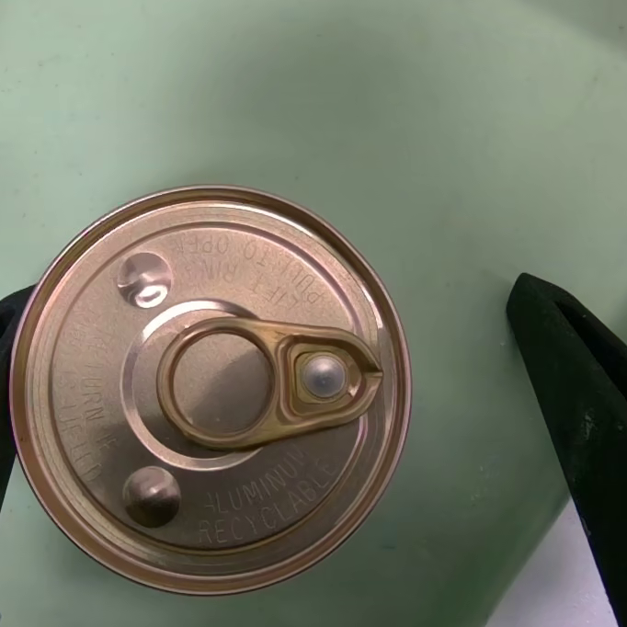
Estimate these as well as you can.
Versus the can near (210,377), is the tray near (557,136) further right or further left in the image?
right
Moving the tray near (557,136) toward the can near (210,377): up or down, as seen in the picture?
down
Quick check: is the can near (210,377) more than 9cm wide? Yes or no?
no
